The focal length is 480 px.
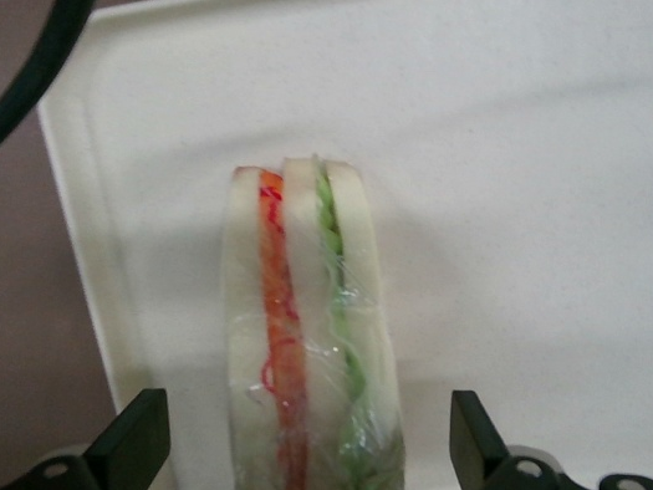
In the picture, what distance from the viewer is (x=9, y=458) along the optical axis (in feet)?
0.770

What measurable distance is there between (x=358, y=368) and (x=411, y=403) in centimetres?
7.7

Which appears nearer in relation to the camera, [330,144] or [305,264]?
[305,264]

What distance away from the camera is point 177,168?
7.56 inches

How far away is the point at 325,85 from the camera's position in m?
0.179

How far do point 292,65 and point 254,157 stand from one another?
1.46 inches

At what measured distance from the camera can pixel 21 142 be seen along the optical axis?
0.660 feet

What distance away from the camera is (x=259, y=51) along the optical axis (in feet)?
0.589

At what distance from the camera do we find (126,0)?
184 mm

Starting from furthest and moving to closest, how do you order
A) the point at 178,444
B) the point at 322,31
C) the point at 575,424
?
the point at 178,444
the point at 575,424
the point at 322,31

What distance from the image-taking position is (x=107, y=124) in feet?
0.629

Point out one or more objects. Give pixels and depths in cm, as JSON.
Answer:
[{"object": "sandwich", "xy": [307, 310], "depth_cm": 14.1}, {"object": "tray", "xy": [569, 187], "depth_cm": 17.7}]

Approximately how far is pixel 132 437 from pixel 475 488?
0.290 feet

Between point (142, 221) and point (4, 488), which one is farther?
point (142, 221)

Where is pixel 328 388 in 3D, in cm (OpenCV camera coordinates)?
(0.1, 4.0, 13.6)

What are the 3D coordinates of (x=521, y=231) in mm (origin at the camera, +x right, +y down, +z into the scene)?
(75, -5, 183)

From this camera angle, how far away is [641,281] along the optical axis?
181 millimetres

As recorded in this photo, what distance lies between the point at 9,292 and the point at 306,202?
0.154 metres
